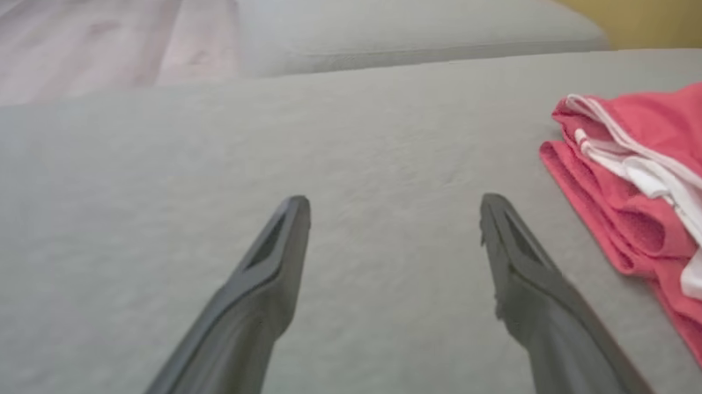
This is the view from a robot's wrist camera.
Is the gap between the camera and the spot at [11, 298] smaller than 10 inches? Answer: yes
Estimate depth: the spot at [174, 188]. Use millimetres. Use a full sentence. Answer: Measured from the camera, the spot at [174, 188] is 227 millimetres away.
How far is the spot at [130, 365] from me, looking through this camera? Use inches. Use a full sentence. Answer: Along the camera's viewing axis, the spot at [130, 365] is 6.0 inches out.
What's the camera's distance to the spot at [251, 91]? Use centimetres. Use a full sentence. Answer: The depth of the spot at [251, 91] is 33.3 centimetres.
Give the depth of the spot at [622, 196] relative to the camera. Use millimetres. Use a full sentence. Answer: From the lens, the spot at [622, 196] is about 191 millimetres away.
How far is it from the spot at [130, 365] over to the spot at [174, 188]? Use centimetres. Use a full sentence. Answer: A straight line from the spot at [130, 365] to the spot at [174, 188] would be 9.7 centimetres long.
